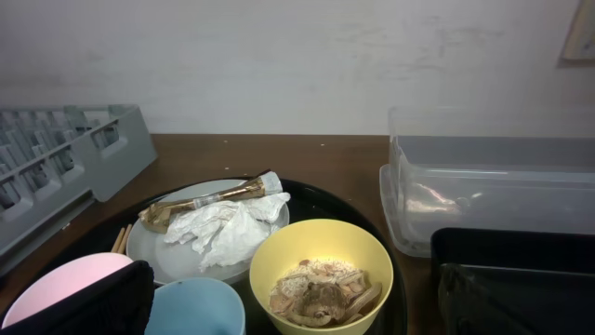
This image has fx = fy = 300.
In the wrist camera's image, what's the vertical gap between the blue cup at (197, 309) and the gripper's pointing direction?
4.2 inches down
